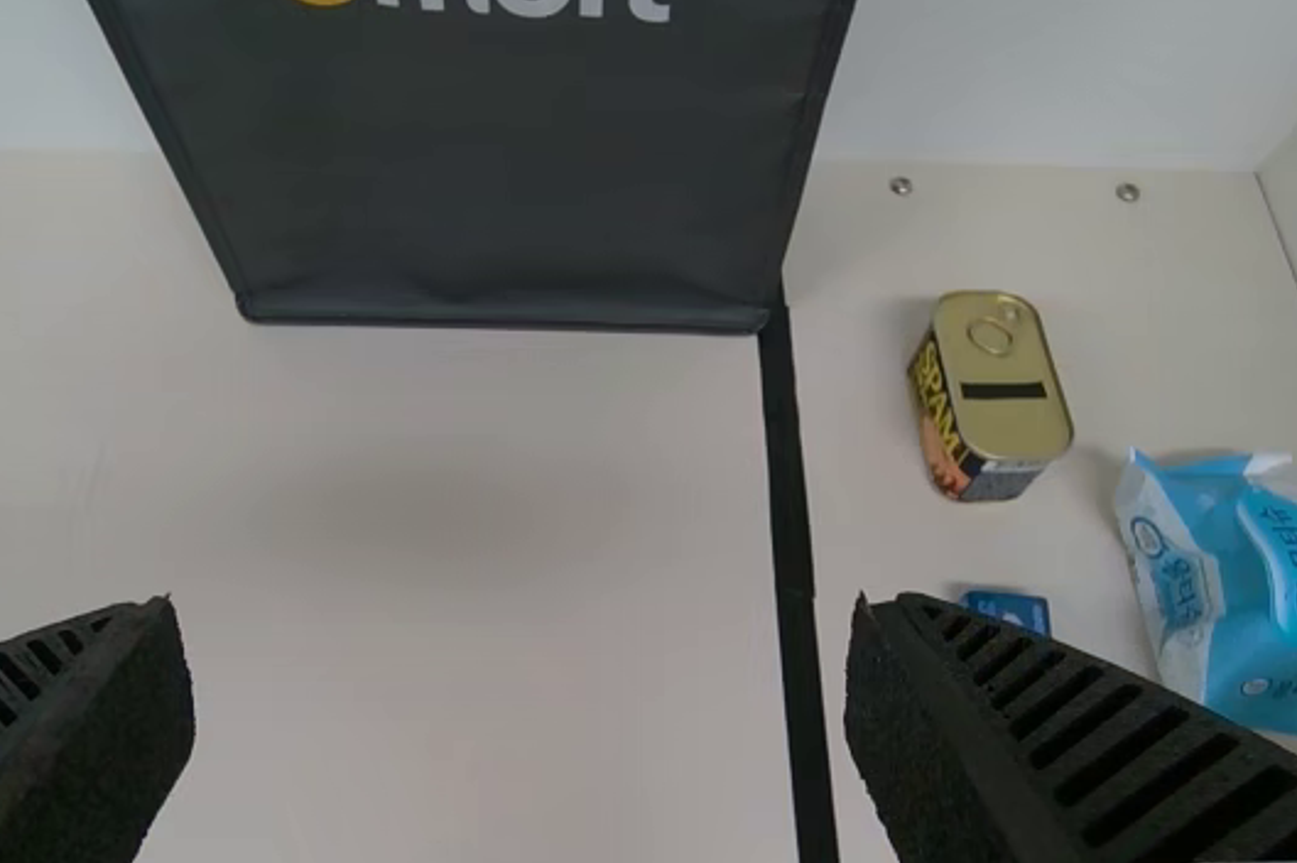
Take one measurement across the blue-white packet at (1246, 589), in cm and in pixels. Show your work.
Real size ≈ 13.1 cm
Endpoints: (1214, 459), (1282, 731)
Size in the image = √((1282 - 1214)² + (731 - 459)²) = 280 px
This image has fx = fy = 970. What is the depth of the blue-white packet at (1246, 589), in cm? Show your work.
Depth = focal length · real size / size in the image = 970 · 13.1 / 280 = 45.4 cm
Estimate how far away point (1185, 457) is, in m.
0.509
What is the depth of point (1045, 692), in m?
0.090
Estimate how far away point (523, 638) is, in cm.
45.9
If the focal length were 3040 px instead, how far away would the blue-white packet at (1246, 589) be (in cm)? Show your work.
Depth = focal length · real size / size in the image = 3040 · 13.1 / 280 = 142.2 cm
